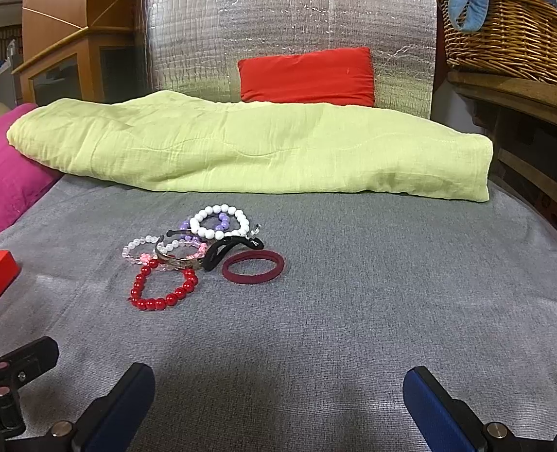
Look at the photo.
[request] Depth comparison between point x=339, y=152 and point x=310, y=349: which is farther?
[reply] Farther: point x=339, y=152
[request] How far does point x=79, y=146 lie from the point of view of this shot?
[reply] Roughly 42.5 centimetres from the viewpoint.
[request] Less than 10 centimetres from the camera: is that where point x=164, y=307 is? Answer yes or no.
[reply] no
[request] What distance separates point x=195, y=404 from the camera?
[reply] Its depth is about 14.8 centimetres.
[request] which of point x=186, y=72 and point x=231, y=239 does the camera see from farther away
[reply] My answer is point x=186, y=72.
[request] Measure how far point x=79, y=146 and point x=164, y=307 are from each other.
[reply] 38.8 centimetres or so.
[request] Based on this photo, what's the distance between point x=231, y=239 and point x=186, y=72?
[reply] They're about 90.7 centimetres apart.
